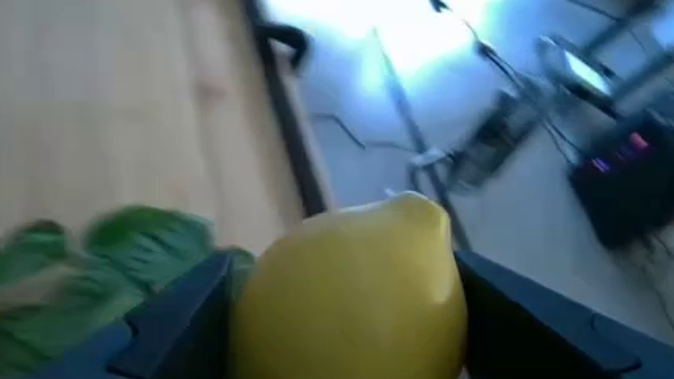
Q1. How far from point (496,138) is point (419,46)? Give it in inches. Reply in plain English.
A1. The direct distance between point (419,46) and point (496,138) works out to 39.2 in.

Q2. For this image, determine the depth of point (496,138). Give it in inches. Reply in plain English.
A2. Relative to the camera, point (496,138) sits at a depth of 73.5 in.

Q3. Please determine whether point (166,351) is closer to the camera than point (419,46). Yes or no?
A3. yes

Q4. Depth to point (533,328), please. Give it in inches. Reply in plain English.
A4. Point (533,328) lies at roughly 3.0 in from the camera.

